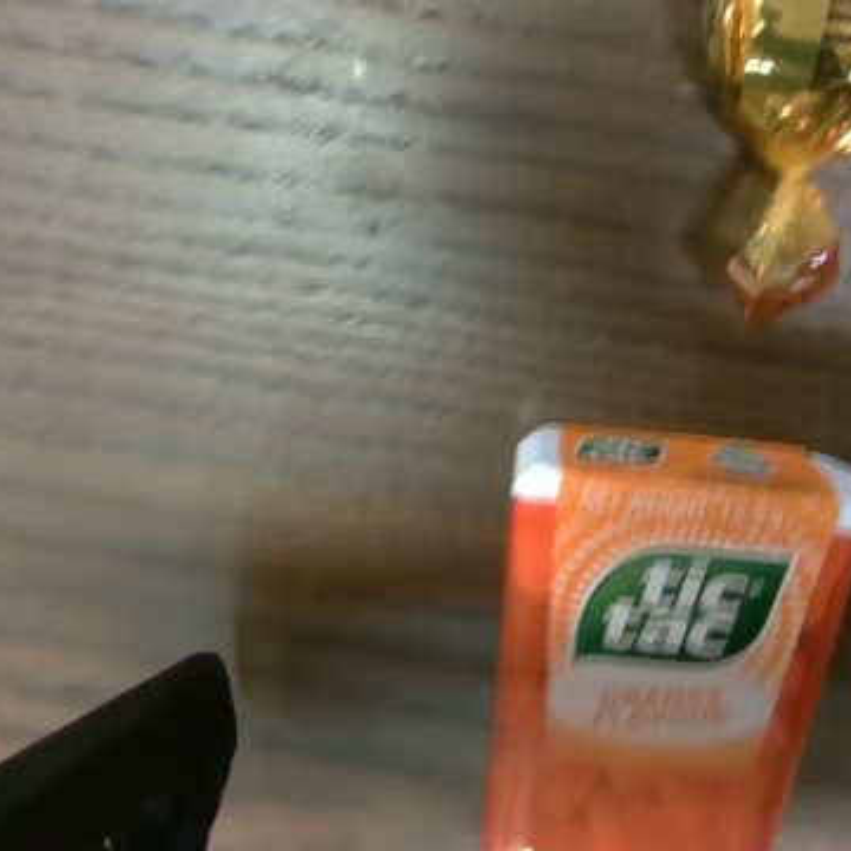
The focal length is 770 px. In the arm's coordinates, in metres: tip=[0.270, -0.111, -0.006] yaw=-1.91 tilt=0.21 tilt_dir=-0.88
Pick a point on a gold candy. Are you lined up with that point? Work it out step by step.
Gold candy: at (821, 62)
Going straight down, the gripper lands at: (540, 711)
Gap right in the picture ≈ 0.026 m
Gap up in the picture ≈ 0.074 m
Picture right, in the arm's axes = (cos(yaw), sin(yaw)) = (cos(-1.91), sin(-1.91)) = (-0.333, -0.943)
Picture up, in the arm's axes = (-sin(yaw), cos(yaw)) = (0.943, -0.333)
Move = gap right × picture right + gap up × picture up = 0.026 × (-0.333, -0.943) + 0.074 × (0.943, -0.333) = (0.061, -0.049) m
New position = tip + move = (0.270, -0.111) + (0.061, -0.049) = (0.331, -0.160) m
Length of the move = √(0.061² + (-0.049)²) = 0.078 m
Lined up (within 0.02 m)? 0.078 ≥ 0.02, so no
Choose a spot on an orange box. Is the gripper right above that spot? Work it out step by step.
Orange box: at (689, 535)
Going straight down, the gripper lands at: (540, 711)
Gap right in the picture ≈ 0.015 m
Gap up in the picture ≈ 0.029 m
Picture right, in the arm's axes = (cos(yaw), sin(yaw)) = (cos(-1.91), sin(-1.91)) = (-0.333, -0.943)
Picture up, in the arm's axes = (-sin(yaw), cos(yaw)) = (0.943, -0.333)
Move = gap right × picture right + gap up × picture up = 0.015 × (-0.333, -0.943) + 0.029 × (0.943, -0.333) = (0.022, -0.024) m
New position = tip + move = (0.270, -0.111) + (0.022, -0.024) = (0.292, -0.135) m
Length of the move = √(0.022² + (-0.024)²) = 0.033 m
Lined up (within 0.02 m)? 0.033 ≥ 0.02, so no
